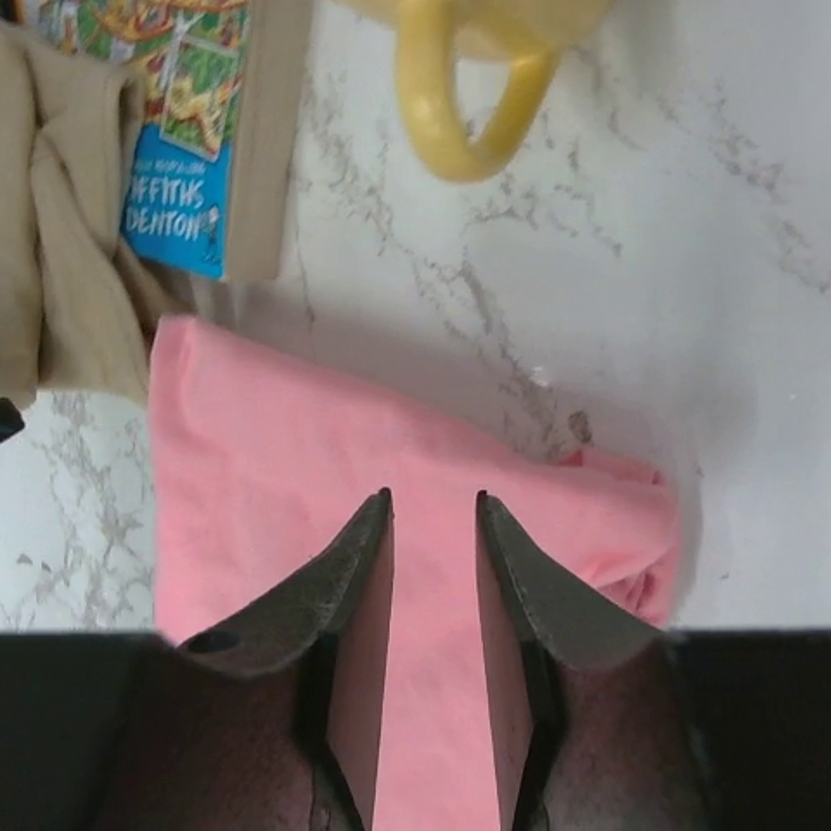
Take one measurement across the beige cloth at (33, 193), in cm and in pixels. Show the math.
True span ≈ 14.9 cm
Opposite edges: (33, 35), (33, 397)
Apparent span = 397 − 35 = 362 px
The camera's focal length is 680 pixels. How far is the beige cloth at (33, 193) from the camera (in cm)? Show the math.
Distance = focal length × true span ÷ apparent span = 680 × 14.9 ÷ 362 = 28.0 cm
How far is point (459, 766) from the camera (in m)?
0.25
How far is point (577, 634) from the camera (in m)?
0.08
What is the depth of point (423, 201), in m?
0.25
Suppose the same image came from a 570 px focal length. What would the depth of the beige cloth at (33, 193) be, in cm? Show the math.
Distance = focal length × true span ÷ apparent span = 570 × 14.9 ÷ 362 = 23.5 cm
